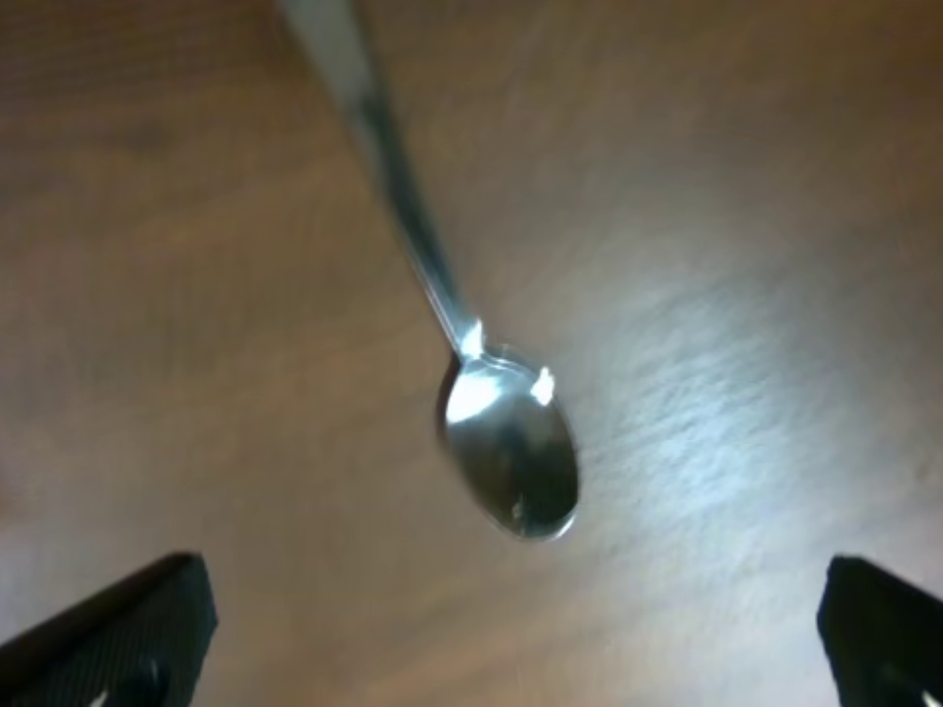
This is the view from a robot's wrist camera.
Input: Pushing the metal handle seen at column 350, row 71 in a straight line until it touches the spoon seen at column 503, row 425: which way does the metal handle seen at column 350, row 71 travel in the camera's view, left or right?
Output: right
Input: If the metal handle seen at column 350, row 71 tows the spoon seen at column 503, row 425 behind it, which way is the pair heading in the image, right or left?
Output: left
